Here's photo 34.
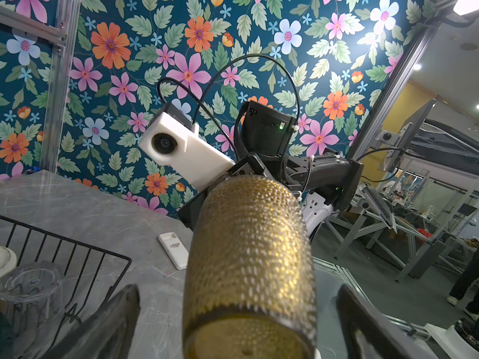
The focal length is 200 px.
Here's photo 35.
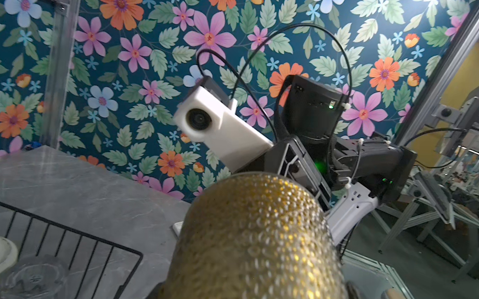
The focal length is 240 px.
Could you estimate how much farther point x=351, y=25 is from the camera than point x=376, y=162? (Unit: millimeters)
approx. 290 mm
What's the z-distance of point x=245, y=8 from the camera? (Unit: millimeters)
approx. 659 mm
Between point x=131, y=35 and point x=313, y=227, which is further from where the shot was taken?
point x=131, y=35
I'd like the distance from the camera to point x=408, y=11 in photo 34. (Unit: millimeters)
approx. 634 mm
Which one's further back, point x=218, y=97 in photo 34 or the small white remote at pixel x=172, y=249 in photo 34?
point x=218, y=97 in photo 34
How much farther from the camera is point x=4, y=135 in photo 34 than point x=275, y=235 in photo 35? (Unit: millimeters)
475 mm
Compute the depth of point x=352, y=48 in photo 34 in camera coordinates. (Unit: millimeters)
approx. 659 mm
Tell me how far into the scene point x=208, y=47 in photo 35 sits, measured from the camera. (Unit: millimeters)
approx. 697 mm
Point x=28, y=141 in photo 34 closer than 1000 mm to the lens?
yes
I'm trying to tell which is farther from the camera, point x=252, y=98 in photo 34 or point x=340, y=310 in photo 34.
point x=252, y=98 in photo 34
